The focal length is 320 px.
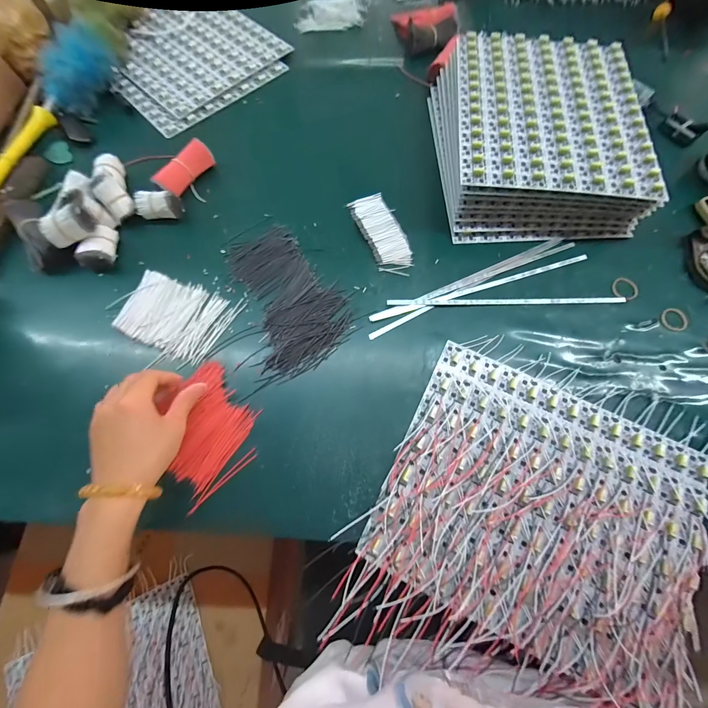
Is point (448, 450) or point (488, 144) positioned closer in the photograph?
point (448, 450)

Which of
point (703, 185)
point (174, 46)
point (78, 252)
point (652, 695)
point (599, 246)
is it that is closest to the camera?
point (652, 695)

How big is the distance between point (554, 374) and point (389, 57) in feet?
2.04

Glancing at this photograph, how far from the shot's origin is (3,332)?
0.39 m

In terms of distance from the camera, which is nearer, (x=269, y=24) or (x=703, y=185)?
(x=703, y=185)

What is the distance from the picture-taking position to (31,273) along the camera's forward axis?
1.330ft

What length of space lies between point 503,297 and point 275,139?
411 mm

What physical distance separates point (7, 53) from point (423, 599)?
35.88 inches

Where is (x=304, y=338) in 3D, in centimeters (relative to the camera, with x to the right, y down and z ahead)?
(-5.8, -1.8, 37.5)

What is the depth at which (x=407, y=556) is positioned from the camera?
0.30 m

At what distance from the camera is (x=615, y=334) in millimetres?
383

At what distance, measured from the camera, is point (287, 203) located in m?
0.45

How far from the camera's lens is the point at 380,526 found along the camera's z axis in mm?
308

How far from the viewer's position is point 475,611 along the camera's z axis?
285 mm

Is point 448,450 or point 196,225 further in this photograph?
point 196,225

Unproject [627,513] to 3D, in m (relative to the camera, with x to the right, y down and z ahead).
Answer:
(0.264, 0.155, 0.308)

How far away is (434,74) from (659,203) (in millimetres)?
391

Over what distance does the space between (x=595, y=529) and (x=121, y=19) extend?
988 mm

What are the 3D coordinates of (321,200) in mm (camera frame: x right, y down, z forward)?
(-47, -218, 453)

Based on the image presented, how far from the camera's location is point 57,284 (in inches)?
15.88

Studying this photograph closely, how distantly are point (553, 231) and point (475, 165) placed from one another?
0.469 feet

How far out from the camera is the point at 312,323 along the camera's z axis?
381 millimetres

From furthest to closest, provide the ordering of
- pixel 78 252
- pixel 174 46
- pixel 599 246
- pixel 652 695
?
pixel 174 46 → pixel 599 246 → pixel 78 252 → pixel 652 695
